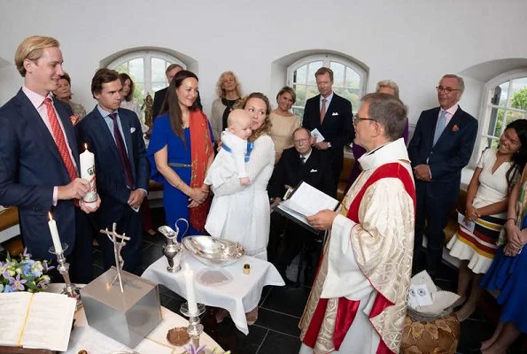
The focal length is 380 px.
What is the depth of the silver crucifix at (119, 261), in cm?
160.2
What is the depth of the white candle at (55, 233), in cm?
160.1
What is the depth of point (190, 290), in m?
1.267
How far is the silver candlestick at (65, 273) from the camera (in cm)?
172.9
